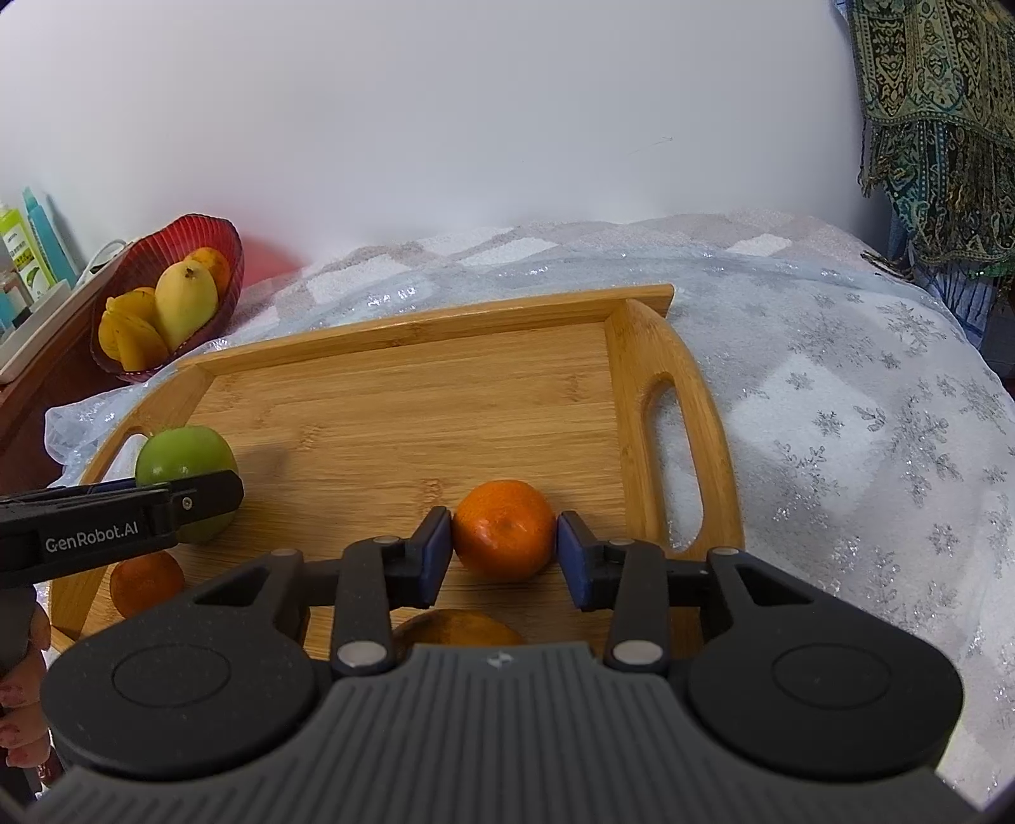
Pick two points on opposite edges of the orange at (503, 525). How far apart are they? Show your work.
Real span ≈ 3.2 cm
Opposite edges: (503, 480), (503, 581)
Apparent span = 581 - 480 = 101 px
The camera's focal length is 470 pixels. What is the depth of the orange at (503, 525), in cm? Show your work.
Distance from the camera = focal length · real span / apparent span = 470 · 3.2 / 101 = 14.9 cm
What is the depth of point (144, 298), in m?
0.359
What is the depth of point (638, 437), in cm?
19.6
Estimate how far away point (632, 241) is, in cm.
40.3
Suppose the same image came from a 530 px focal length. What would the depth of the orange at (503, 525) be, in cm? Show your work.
Distance from the camera = focal length · real span / apparent span = 530 · 3.2 / 101 = 16.8 cm
